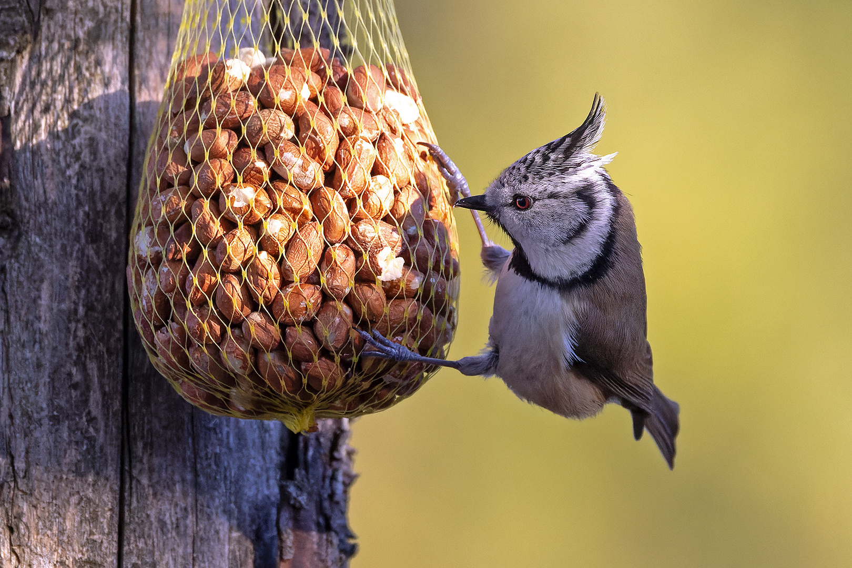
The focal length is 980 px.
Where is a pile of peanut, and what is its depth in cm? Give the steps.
Location: (291, 236)
Opposite edges: (288, 50), (294, 423)
Span in pixels = sqrt((294 - 288)**2 + (423 - 50)**2) = 373 px
Actual span ~ 11.2 cm
Distance = focal length * actual span / span in pixels = 980 * 11.2 / 373 = 29.4 cm
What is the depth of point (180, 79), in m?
0.31
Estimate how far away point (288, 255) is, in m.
0.29
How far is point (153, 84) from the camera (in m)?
0.34
